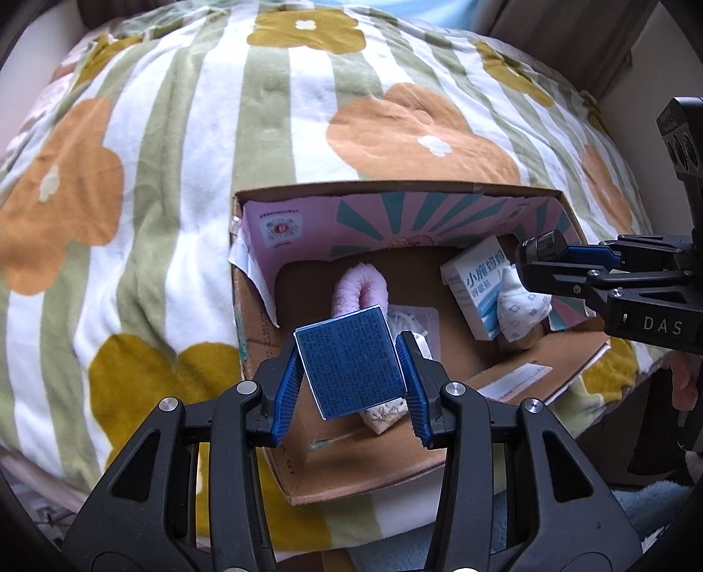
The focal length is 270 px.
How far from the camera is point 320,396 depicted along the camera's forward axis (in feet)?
0.308

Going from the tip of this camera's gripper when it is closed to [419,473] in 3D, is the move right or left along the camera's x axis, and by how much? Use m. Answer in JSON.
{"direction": "right", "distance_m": 0.034}

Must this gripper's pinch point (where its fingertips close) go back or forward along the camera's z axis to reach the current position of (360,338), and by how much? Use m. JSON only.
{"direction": "back", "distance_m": 0.031}

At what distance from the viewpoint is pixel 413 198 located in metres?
0.189

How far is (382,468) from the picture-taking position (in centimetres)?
11.6

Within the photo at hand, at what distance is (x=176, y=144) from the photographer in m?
0.260

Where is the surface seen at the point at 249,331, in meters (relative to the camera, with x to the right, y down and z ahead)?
(-0.056, 0.032, 0.137)

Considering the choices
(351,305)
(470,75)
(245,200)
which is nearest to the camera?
(245,200)

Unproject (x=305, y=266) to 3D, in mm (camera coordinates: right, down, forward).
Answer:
(-43, -6, 244)

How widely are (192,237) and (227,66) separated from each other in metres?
0.293

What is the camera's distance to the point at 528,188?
206 mm

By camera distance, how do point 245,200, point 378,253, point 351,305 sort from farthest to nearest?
1. point 378,253
2. point 351,305
3. point 245,200

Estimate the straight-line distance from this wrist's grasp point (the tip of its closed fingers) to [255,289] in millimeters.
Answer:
74

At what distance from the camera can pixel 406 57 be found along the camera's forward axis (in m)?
0.418

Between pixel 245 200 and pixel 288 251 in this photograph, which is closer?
pixel 245 200

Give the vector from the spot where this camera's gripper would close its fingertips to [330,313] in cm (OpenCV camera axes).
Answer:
(-1.9, 0.0, 10.2)

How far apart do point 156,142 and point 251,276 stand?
11.13 inches

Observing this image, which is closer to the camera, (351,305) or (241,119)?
(351,305)

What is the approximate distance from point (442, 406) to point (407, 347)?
3.4 centimetres

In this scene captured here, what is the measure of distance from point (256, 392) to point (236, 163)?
0.910 ft

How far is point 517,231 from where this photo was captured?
0.901 ft

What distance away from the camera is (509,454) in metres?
0.062

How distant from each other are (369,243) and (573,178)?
516mm

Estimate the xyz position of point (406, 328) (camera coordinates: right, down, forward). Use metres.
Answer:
(0.049, 0.049, 0.235)

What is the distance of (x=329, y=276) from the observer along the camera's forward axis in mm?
244

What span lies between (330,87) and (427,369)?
40.6 centimetres

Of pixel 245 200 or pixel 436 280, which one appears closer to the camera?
pixel 245 200
